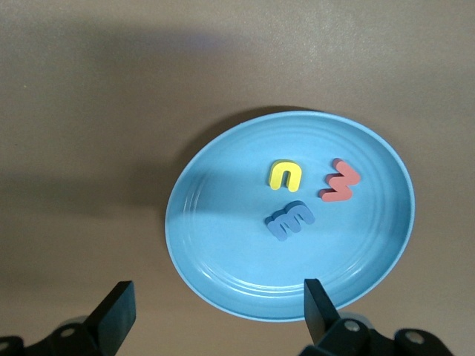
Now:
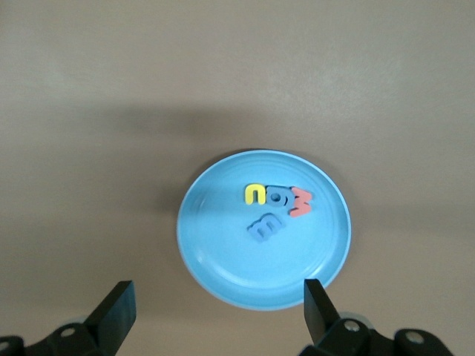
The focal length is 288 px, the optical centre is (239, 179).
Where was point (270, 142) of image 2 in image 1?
[311, 98]
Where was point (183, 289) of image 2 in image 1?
[171, 297]
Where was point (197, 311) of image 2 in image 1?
[189, 321]
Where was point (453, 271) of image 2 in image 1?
out of view
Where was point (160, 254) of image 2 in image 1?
[138, 254]
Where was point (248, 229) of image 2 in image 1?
[266, 223]
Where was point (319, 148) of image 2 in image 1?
[382, 110]
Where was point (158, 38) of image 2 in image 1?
out of view
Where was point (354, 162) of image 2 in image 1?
[425, 132]
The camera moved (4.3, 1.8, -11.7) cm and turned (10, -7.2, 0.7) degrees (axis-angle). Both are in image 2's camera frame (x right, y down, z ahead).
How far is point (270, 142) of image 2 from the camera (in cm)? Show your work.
Same point in image 1: (311, 98)
Lens distortion: small
With the camera's turn undone = (311, 98) rotated by (-10, 7.2, -0.7) degrees = (347, 147)
Shift in x = 347 - 270 = 77 px
Pixels from centre = 347 - 239 = 108 px
Depth = (focal length · move right - pixels from centre · move ahead) / shift = (288 · 4.3 - 108 · (-11.7)) / 77 = (1238.4 - (-1263.6)) / 77 = 2502 / 77 = 32.5 cm
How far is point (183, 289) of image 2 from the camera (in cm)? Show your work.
Same point in image 1: (171, 297)
Lens distortion: small
With the camera's turn undone = (171, 297) rotated by (-10, 7.2, -0.7) degrees = (206, 358)
Shift in y = 358 - 289 = 69 px
Pixels from centre = 358 - 179 = 179 px
Depth = (focal length · move down - pixels from centre · move ahead) / shift = (288 · 1.8 - 179 · (-11.7)) / 69 = (518.4 - (-2094.3)) / 69 = 2612.7 / 69 = 37.9 cm
